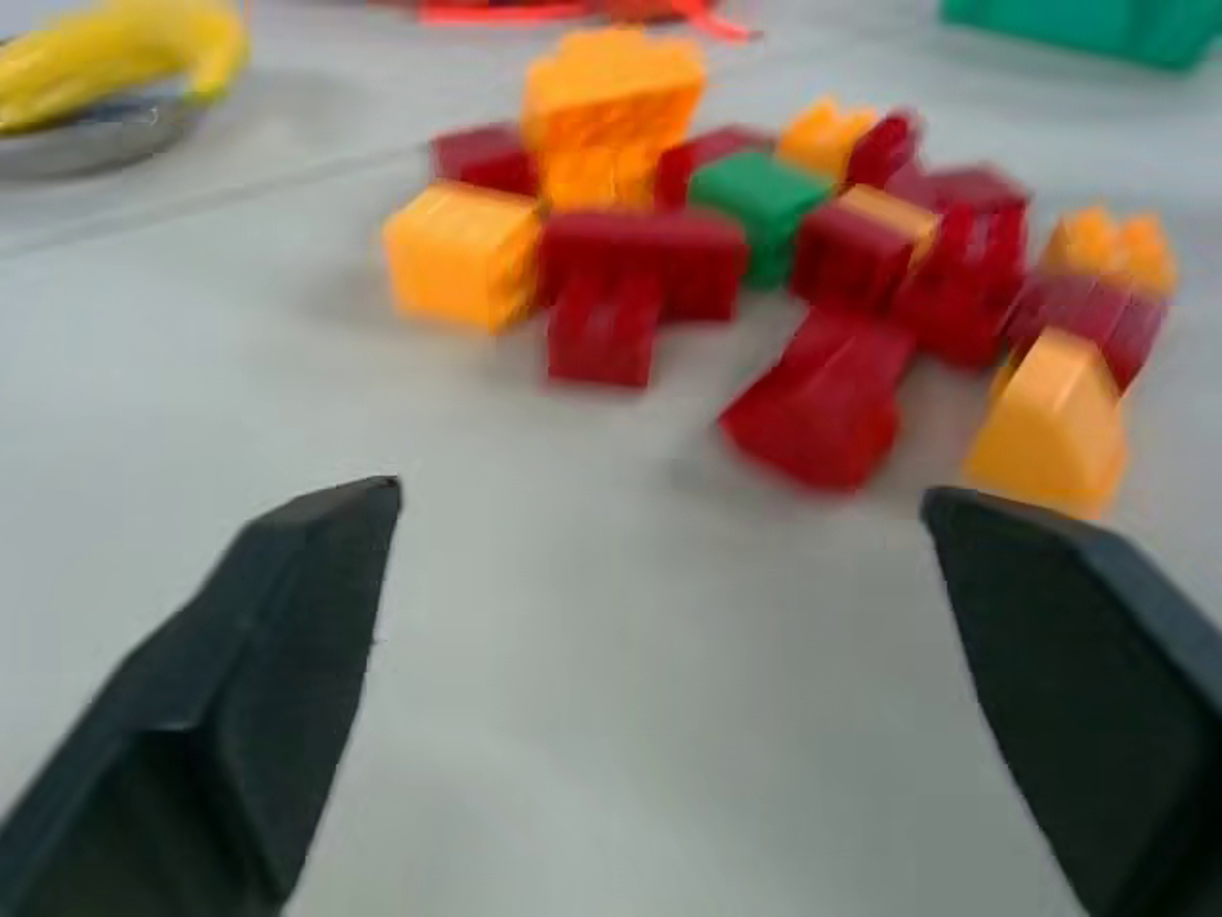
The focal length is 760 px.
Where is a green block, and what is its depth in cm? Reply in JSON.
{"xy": [749, 186], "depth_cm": 23.7}
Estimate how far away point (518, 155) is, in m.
0.26
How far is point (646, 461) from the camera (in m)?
0.19
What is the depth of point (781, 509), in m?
0.18
